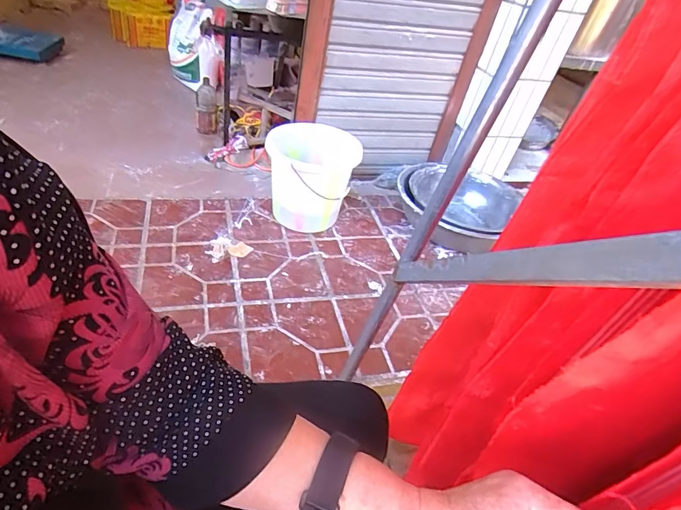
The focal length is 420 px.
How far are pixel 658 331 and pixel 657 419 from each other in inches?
4.13

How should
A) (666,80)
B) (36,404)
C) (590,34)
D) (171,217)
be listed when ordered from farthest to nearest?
(590,34)
(171,217)
(666,80)
(36,404)

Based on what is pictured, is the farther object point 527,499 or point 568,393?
point 568,393

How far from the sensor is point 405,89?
188.7 centimetres

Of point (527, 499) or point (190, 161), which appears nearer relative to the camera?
point (527, 499)

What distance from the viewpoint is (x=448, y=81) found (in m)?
1.902

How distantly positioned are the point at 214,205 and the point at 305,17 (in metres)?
0.831

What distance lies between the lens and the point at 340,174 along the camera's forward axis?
1.458 meters

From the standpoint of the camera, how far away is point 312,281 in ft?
4.792

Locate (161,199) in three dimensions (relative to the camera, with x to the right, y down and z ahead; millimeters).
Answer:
(-744, -232, 1657)

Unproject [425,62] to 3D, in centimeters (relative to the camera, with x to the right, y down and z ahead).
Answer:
(35.5, -82.6, 182.6)

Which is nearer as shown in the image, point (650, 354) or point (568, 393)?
point (650, 354)

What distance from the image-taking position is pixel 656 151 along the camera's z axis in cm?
28.3

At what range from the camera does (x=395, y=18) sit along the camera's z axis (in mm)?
1649

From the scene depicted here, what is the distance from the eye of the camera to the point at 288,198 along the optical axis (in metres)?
1.558

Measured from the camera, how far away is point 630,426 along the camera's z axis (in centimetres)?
33.6

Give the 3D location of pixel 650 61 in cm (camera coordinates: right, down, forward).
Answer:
(23.7, -14.9, 34.7)

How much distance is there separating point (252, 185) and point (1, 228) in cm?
186.3

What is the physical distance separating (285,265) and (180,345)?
3.879 feet

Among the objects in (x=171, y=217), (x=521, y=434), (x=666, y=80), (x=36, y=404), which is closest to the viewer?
(x=36, y=404)

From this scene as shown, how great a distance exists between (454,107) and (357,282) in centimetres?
102.6

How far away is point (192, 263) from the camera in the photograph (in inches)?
55.40

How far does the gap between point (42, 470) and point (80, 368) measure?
0.189ft
